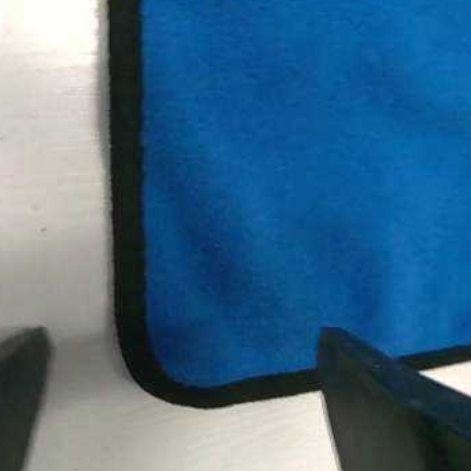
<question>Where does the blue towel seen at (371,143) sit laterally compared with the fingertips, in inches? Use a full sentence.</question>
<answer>The off-center distance of the blue towel from the gripper centerline is 2.4 inches right.</answer>
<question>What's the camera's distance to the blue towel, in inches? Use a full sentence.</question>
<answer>The camera depth at the blue towel is 6.9 inches.</answer>
